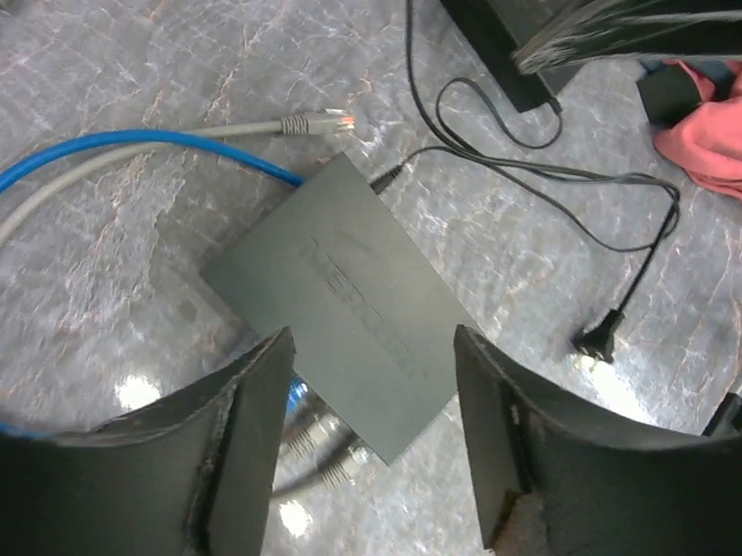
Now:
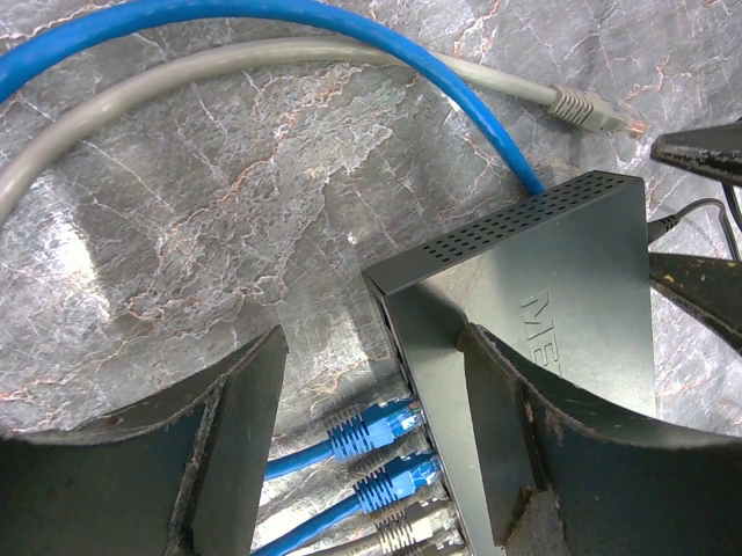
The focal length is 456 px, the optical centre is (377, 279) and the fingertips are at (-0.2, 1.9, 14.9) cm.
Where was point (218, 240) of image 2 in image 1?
[101, 272]
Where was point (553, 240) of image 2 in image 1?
[304, 207]
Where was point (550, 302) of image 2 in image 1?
[320, 247]
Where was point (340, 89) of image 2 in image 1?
[142, 169]
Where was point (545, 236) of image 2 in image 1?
[297, 207]
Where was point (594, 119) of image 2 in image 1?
[314, 128]
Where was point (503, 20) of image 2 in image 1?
[231, 95]
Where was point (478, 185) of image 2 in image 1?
[260, 192]
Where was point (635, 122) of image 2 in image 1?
[346, 118]
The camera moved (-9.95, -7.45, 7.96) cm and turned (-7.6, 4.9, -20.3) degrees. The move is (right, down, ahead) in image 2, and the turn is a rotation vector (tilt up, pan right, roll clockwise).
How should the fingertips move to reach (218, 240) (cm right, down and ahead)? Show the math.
In image 1: (101, 272)
Lens distortion: small
Without the rotation = (101, 272) rotated by (7.6, -4.9, 20.3) degrees = (70, 99)
Disparity in x = 70 - 218 = -148 px
Pixels from centre = 70 - 377 = -307 px
Depth = (focal length * move right - pixels from centre * move ahead) / disparity = (456 * (-9.95) - (-307) * 7.96) / (-148) = (-4537.2 - (-2443.72)) / (-148) = -2093.48 / (-148) = 14.1 cm
Right of the camera = (x - centre x) * depth / focal length = (218 - 377) * 14.1 / 456 = -4.9 cm
Down from the camera = (y - centre y) * depth / focal length = (240 - 279) * 14.1 / 456 = -1.2 cm
Offset = (right, down, depth) - fingertips = (-4.9, -1.2, 14.1) - (-0.2, 1.9, 14.9) = (-4.7, -3.1, -0.8) cm
Between the fingers? no
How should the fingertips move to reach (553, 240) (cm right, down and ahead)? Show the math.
In image 1: (304, 207)
Lens distortion: small
Without the rotation = (304, 207) rotated by (7.6, -4.9, 20.3) degrees = (303, 114)
Disparity in x = 303 - 553 = -250 px
Pixels from centre = 303 - 377 = -74 px
Depth = (focal length * move right - pixels from centre * move ahead) / disparity = (456 * (-9.95) - (-74) * 7.96) / (-250) = (-4537.2 - (-589.04)) / (-250) = -3948.16 / (-250) = 15.8 cm
Right of the camera = (x - centre x) * depth / focal length = (553 - 377) * 15.8 / 456 = 6.1 cm
Down from the camera = (y - centre y) * depth / focal length = (240 - 279) * 15.8 / 456 = -1.4 cm
Offset = (right, down, depth) - fingertips = (6.1, -1.4, 15.8) - (-0.2, 1.9, 14.9) = (6.3, -3.3, 0.9) cm
Between the fingers? no
